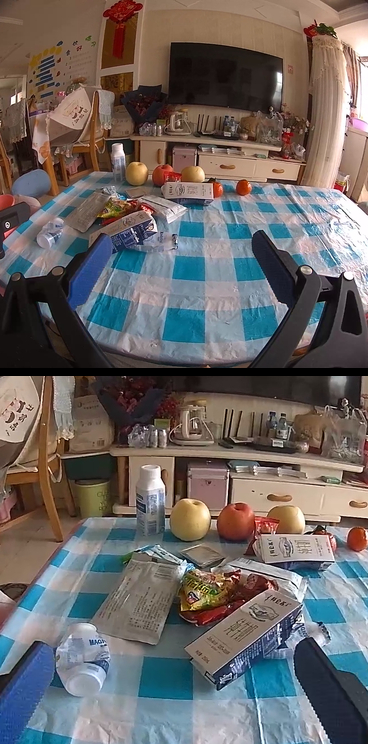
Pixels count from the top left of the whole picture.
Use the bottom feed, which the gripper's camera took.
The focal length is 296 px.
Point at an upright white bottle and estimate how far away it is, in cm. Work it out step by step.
Pixel: (150, 500)
Endpoints: (150, 465), (150, 536)
Apparent span = 536 - 465 = 71 px
True span ~ 14.1 cm
Depth = focal length * true span / apparent span = 296 * 14.1 / 71 = 58.8 cm
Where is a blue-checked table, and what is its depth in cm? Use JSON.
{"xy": [174, 728], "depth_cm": 24.6}
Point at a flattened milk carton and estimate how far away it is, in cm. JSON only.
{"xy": [245, 634], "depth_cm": 29.4}
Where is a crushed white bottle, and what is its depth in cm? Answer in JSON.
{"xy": [82, 657], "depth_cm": 29.8}
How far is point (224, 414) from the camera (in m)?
1.627
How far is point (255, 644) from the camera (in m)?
0.282
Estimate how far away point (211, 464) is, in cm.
154.4
